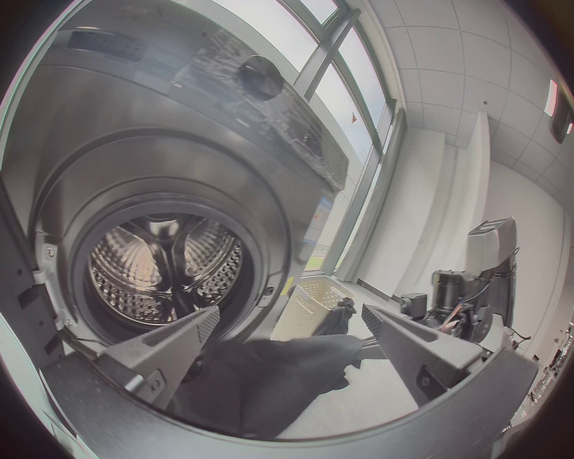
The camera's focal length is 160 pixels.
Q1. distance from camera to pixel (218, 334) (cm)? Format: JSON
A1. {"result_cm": 28}

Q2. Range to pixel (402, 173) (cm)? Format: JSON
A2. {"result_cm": 199}

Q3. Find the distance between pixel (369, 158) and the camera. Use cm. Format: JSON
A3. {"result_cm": 185}

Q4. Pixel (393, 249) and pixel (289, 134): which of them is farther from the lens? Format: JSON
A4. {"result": "pixel (393, 249)"}

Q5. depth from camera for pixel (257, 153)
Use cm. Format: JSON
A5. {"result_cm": 19}

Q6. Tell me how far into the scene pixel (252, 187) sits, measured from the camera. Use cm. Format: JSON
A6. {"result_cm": 22}

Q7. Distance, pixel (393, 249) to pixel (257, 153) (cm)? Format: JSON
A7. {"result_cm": 242}

